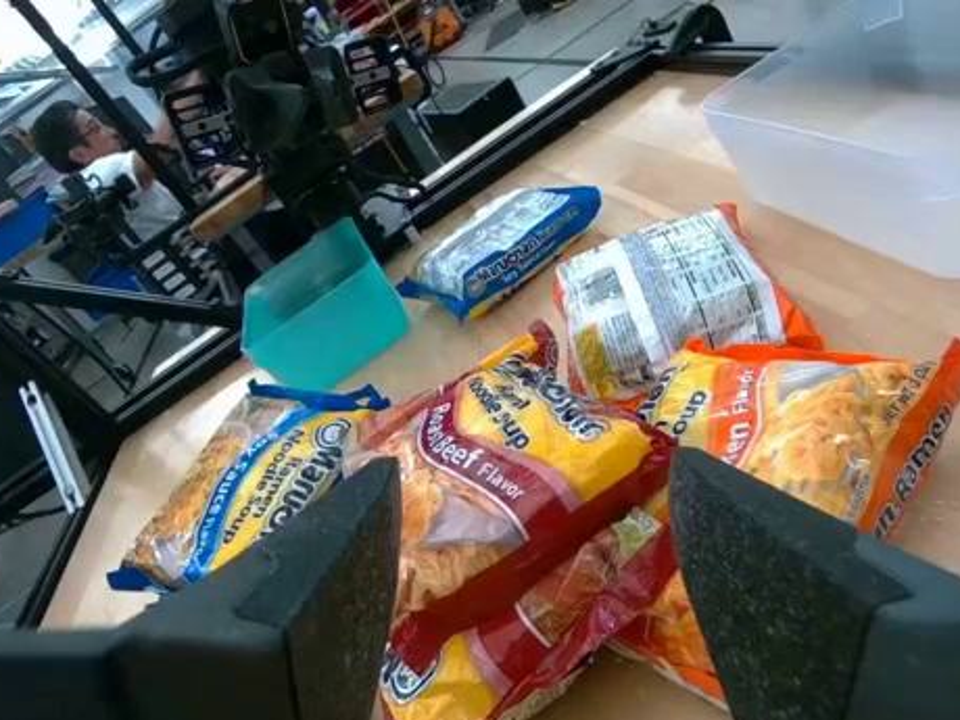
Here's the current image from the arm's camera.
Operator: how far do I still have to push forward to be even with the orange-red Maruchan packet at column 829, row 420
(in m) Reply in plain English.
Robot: Close to 0.096 metres.
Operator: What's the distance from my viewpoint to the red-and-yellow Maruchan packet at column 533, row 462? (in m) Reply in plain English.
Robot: The red-and-yellow Maruchan packet at column 533, row 462 sits about 0.236 metres away.
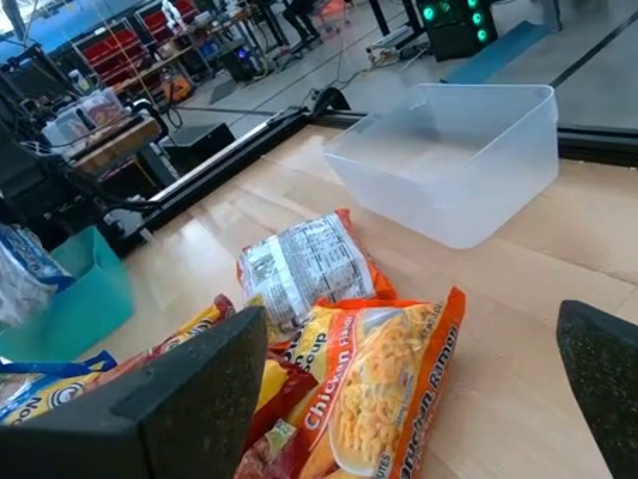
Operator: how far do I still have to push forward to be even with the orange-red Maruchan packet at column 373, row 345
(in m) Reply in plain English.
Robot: Close to 0.109 metres.
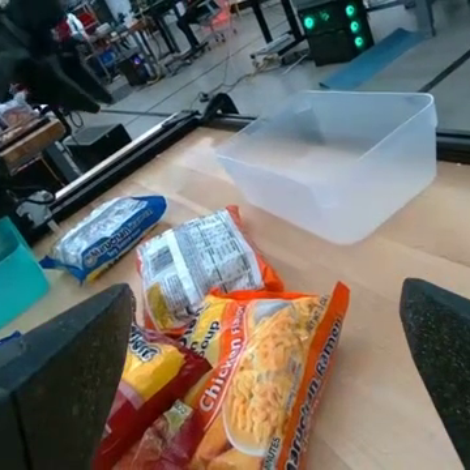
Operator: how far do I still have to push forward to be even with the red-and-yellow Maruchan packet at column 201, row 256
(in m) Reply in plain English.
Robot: Close to 0.220 metres.
